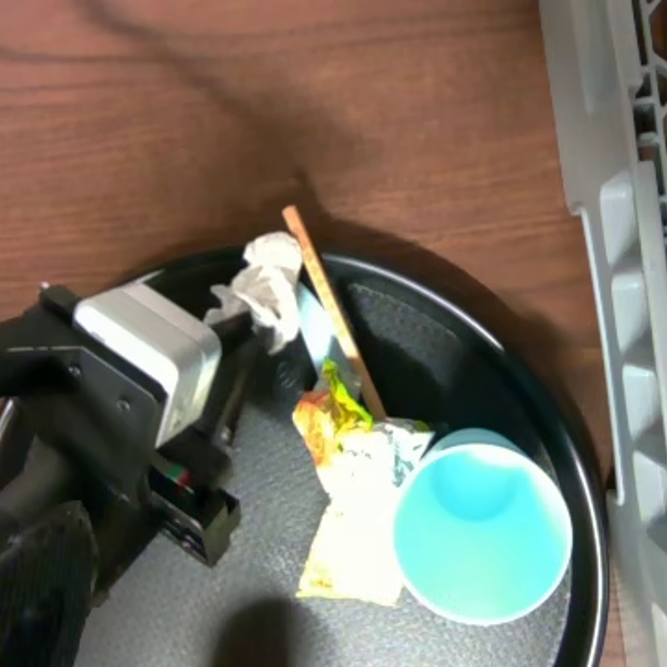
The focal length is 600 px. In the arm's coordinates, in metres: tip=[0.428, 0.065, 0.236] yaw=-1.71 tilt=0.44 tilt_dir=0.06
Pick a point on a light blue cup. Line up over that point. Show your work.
Light blue cup: at (484, 525)
Going straight down, the gripper lands at: (441, 394)
Offset right in the image ≈ 0.024 m
Offset up in the image ≈ -0.067 m
Image right, in the arm's axes = (cos(yaw), sin(yaw)) = (cos(-1.71), sin(-1.71)) = (-0.139, -0.990)
Image up, in the arm's axes = (-sin(yaw), cos(yaw)) = (0.990, -0.139)
Move = offset right × image right + offset up × image up = 0.024 × (-0.139, -0.990) + (-0.067) × (0.990, -0.139) = (-0.070, -0.014) m
Target = tip + move = (0.428, 0.065) + (-0.070, -0.014) = (0.358, 0.051) m
Distance to move = √((-0.070)² + (-0.014)²) = 0.071 m
Already lined up (within 0.02 m)? 0.071 ≥ 0.02, so no
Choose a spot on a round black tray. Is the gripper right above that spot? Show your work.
Round black tray: at (188, 614)
Going straight down, the gripper lands at: (441, 394)
Offset right in the image ≈ -0.149 m
Offset up in the image ≈ -0.133 m
Image right, in the arm's axes = (cos(yaw), sin(yaw)) = (cos(-1.71), sin(-1.71)) = (-0.139, -0.990)
Image up, in the arm's axes = (-sin(yaw), cos(yaw)) = (0.990, -0.139)
Move = offset right × image right + offset up × image up = -0.149 × (-0.139, -0.990) + (-0.133) × (0.990, -0.139) = (-0.111, 0.166) m
Target = tip + move = (0.428, 0.065) + (-0.111, 0.166) = (0.317, 0.231) m
Distance to move = √((-0.111)² + 0.166²) = 0.200 m
Lined up (within 0.02 m)? 0.200 ≥ 0.02, so no
